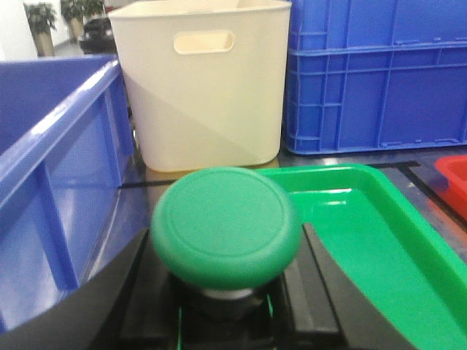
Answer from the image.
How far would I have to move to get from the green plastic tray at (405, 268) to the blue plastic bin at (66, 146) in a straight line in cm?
35.0 cm
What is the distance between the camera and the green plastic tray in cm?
35.7 cm
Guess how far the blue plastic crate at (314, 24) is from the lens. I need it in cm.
50.1 cm
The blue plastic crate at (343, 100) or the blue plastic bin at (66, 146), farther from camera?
the blue plastic crate
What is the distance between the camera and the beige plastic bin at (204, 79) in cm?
49.1 cm
